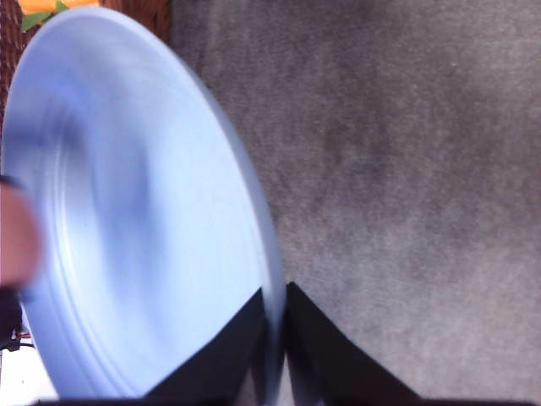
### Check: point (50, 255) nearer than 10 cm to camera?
no

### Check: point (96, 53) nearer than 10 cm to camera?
no

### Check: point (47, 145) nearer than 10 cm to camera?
no

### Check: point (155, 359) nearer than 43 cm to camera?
yes

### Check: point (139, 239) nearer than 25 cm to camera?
yes

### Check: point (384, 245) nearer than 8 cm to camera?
no

